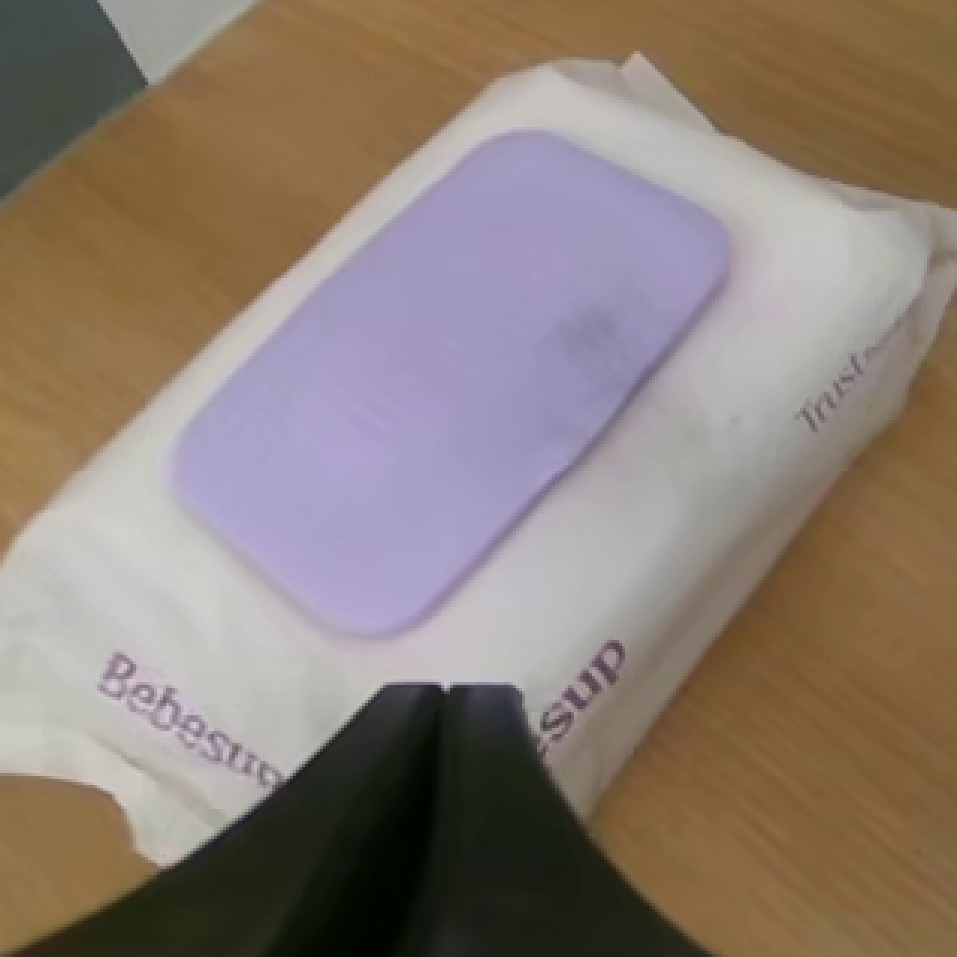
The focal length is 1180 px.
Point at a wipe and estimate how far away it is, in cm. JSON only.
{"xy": [125, 662], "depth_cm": 22.4}
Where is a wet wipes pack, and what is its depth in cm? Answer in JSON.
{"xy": [523, 430], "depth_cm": 21.3}
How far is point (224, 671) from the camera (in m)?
0.21
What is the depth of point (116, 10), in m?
0.37
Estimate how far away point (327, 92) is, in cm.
37.3
